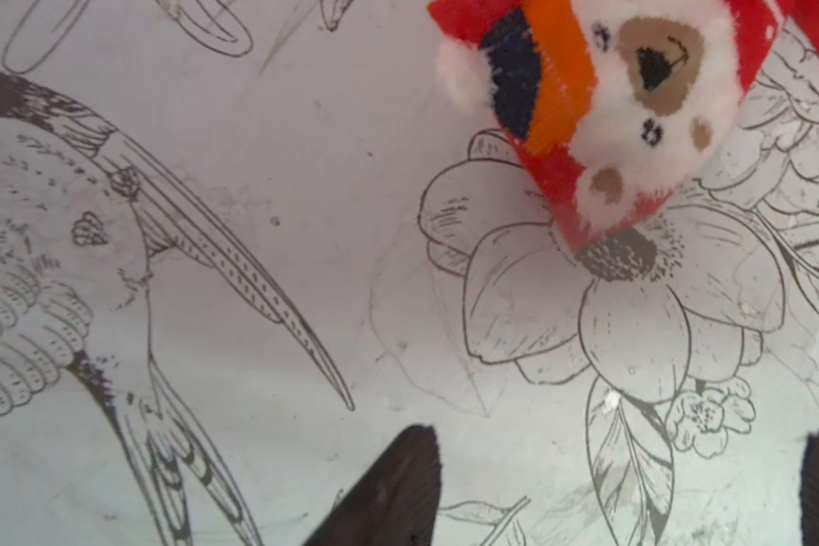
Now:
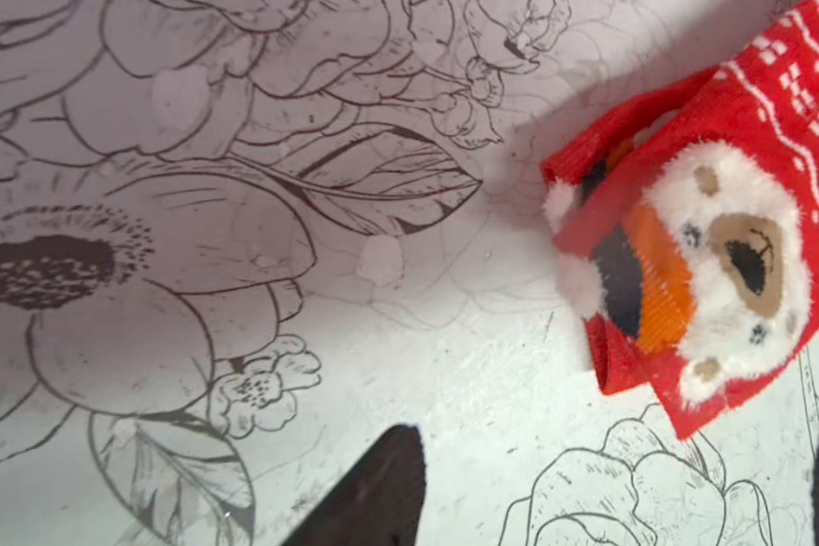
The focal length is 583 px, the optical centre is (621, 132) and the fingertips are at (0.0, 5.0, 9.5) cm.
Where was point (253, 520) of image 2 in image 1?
[663, 528]
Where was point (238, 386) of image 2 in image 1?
[693, 405]
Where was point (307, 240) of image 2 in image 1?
[782, 304]
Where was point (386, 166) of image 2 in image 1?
out of view
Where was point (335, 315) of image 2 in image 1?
[780, 379]
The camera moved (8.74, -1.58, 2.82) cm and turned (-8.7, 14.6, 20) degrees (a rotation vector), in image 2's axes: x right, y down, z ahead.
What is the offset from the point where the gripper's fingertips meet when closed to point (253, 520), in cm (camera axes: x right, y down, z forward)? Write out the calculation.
Match in image 1: (663, 528)
Lens distortion: small
Without the rotation = (663, 528) rotated by (8.7, -14.6, -20) degrees = (626, 398)
Disparity in x = 626 - 253 = 373 px
Pixels from centre = 626 - 621 = 5 px
Depth = (focal length * move right - pixels from centre * move ahead) / disparity = (583 * 8.74 - 5 * 2.82) / 373 = (5095.42 - 14.1) / 373 = 5081.32 / 373 = 13.6 cm
Right of the camera: about -8.6 cm
Down from the camera: about 8.5 cm
Offset = (right, down, depth) - fingertips = (-8.6, 8.5, 13.6) - (0.0, 5.0, 9.5) = (-8.6, 3.5, 4.1) cm
Between the fingers? no
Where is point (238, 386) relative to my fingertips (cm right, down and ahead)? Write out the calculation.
Match in image 1: (693, 405)
Lens distortion: small
Without the rotation = (693, 405) rotated by (8.7, -14.6, -20) degrees = (615, 289)
Disparity in x = 615 - 238 = 377 px
Pixels from centre = 615 - 621 = -6 px
Depth = (focal length * move right - pixels from centre * move ahead) / disparity = (583 * 8.74 - (-6) * 2.82) / 377 = (5095.42 - (-16.92)) / 377 = 5112.34 / 377 = 13.6 cm
Right of the camera: about -8.9 cm
Down from the camera: about 5.6 cm
Offset = (right, down, depth) - fingertips = (-8.9, 5.6, 13.6) - (0.0, 5.0, 9.5) = (-8.9, 0.6, 4.1) cm
Between the fingers? no
